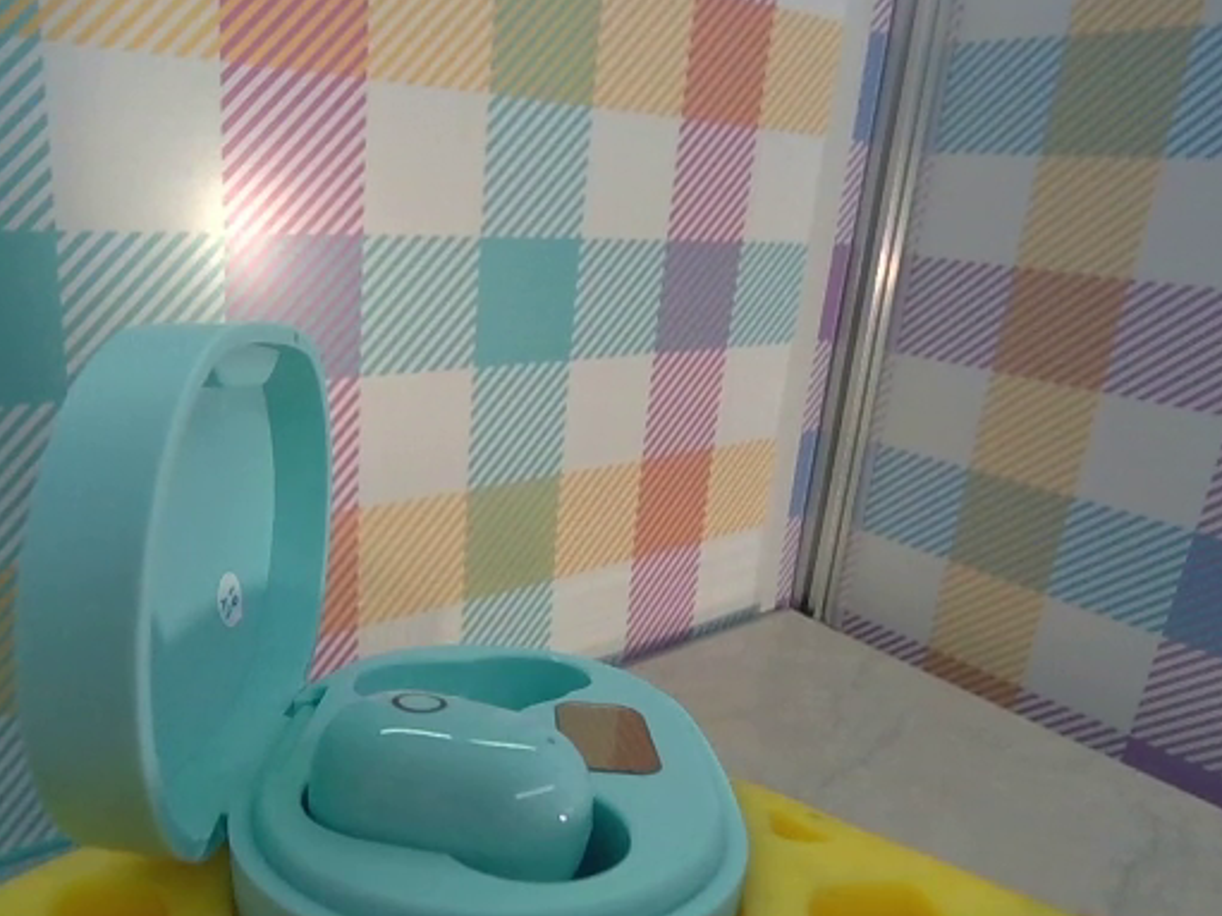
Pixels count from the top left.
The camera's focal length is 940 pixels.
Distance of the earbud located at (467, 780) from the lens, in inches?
2.5

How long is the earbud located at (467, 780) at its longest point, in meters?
0.020

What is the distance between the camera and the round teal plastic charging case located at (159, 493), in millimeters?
53

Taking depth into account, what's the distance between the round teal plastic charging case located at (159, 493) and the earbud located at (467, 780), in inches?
1.1

